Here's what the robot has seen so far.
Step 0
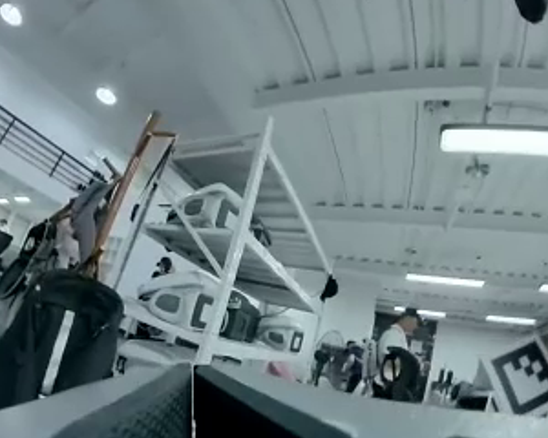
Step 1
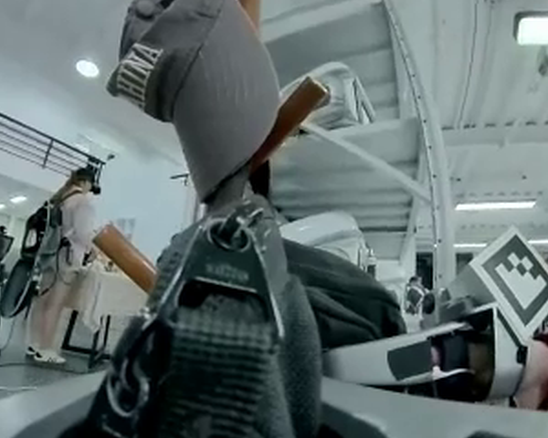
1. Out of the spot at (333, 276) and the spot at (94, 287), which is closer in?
The spot at (333, 276)
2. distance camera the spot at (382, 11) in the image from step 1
0.72 meters
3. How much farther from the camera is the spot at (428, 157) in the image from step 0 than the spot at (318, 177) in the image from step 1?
1.61 meters
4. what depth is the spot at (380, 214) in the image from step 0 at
3.49 meters
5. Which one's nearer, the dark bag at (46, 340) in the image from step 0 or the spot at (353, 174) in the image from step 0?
The dark bag at (46, 340) in the image from step 0
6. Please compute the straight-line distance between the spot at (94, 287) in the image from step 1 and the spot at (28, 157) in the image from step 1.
4.53 meters
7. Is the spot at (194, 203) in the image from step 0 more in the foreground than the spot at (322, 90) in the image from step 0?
Yes
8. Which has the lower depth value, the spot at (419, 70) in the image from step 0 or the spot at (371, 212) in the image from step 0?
The spot at (419, 70) in the image from step 0
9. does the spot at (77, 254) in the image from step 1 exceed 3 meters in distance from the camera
No
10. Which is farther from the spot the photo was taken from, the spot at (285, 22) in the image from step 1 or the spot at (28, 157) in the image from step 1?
The spot at (28, 157) in the image from step 1
